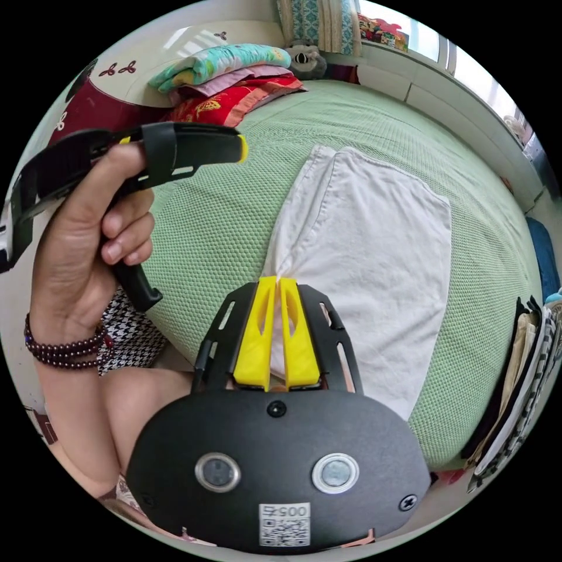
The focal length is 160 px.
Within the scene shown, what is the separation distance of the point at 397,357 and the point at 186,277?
30.8 cm

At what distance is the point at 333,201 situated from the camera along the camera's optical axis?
0.210 m

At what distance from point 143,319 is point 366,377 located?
660 mm

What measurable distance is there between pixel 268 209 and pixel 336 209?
0.096 metres

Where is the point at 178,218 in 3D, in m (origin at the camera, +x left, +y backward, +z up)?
(0.191, -0.250, 0.120)

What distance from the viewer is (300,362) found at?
0.216 ft

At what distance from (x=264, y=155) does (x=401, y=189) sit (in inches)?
10.36

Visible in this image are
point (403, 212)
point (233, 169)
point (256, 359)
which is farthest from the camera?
point (233, 169)

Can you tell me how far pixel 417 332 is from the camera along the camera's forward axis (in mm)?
164

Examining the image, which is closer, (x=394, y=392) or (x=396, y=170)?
(x=394, y=392)

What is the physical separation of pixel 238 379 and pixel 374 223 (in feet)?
0.779

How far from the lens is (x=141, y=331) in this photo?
0.451 metres

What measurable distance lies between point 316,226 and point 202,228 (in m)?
0.176

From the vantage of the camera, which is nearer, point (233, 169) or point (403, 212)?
point (403, 212)

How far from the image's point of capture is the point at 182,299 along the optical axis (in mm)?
214

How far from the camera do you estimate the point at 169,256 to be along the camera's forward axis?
9.12 inches

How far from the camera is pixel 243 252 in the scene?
215mm

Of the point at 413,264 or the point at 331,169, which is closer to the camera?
the point at 413,264

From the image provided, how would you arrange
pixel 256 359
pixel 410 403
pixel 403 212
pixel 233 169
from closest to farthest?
pixel 256 359 → pixel 410 403 → pixel 403 212 → pixel 233 169

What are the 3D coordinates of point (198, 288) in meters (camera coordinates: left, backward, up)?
(0.120, -0.214, -0.007)

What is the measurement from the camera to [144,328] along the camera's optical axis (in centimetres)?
46.1

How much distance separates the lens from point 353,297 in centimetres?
18.5

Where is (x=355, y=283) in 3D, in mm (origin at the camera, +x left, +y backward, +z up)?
(-88, -188, 0)
